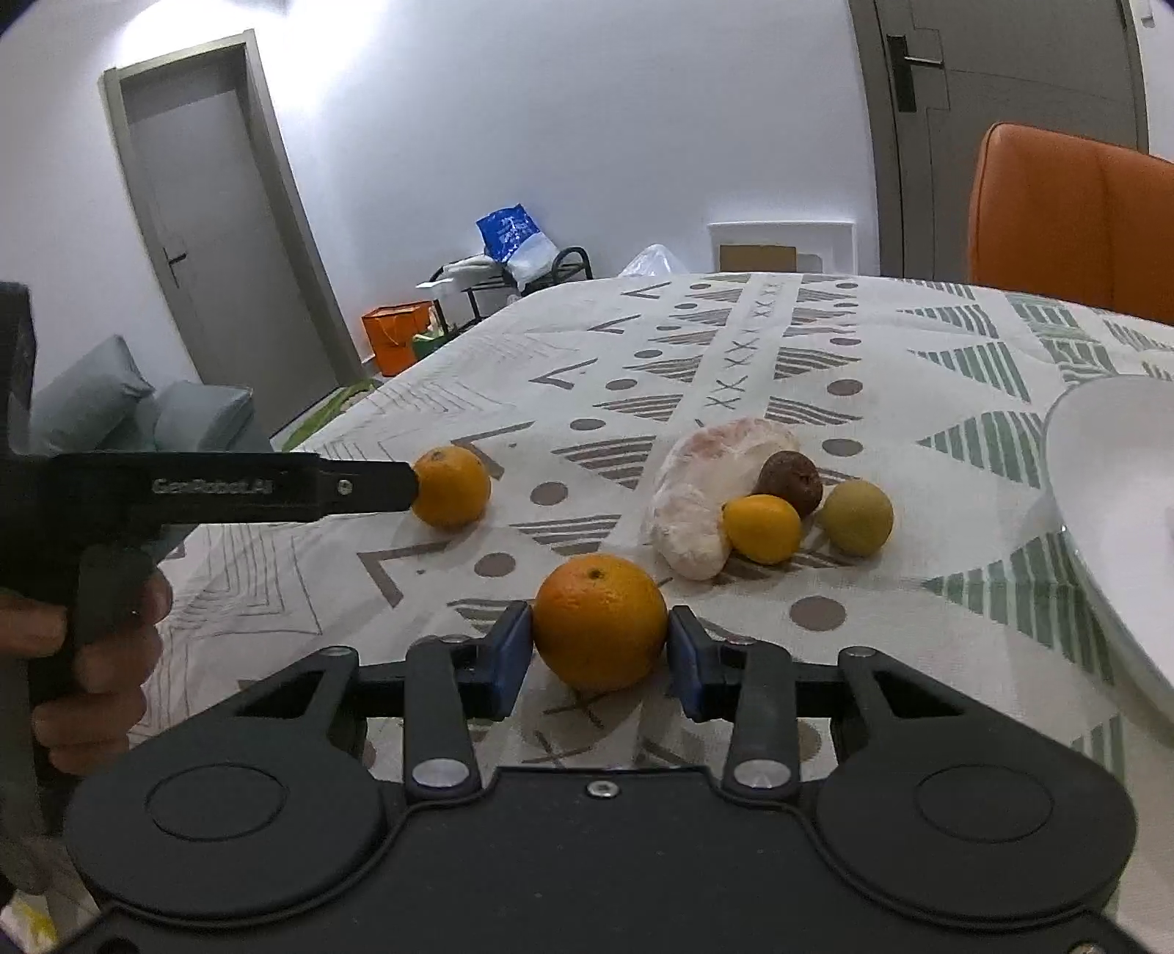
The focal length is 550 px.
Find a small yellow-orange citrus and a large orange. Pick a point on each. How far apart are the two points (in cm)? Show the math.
Small yellow-orange citrus: pixel (762, 528), depth ≈ 18.4 cm
Large orange: pixel (601, 621), depth ≈ 12.6 cm
Gap in the image plane ≈ 5.8 cm
Depth gap = 18.4 - 12.6 = 5.8 cm
Total distance = √(gap in the image plane² + depth gap²) = √(5.8² + 5.8²) = 8.2 cm
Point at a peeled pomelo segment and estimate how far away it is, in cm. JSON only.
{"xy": [697, 499], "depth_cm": 20.5}
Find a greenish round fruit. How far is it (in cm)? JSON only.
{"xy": [856, 515], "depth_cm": 17.5}
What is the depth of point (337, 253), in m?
2.37
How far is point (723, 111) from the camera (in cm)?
132.8
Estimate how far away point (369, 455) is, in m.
0.32
